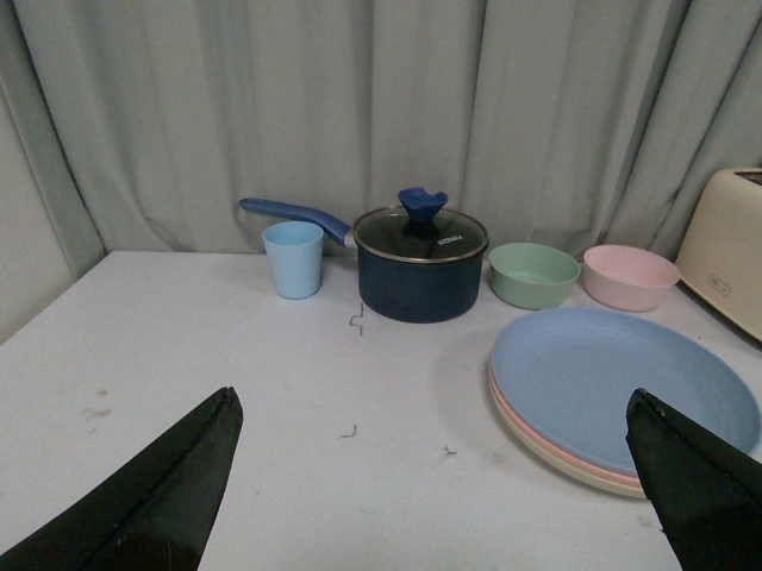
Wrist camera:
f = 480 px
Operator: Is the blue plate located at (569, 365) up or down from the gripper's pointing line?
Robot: Go down.
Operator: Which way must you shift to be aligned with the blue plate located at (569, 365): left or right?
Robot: Confirmed: right.
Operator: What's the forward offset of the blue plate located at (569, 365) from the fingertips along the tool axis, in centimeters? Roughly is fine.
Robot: I'd say 32 cm.
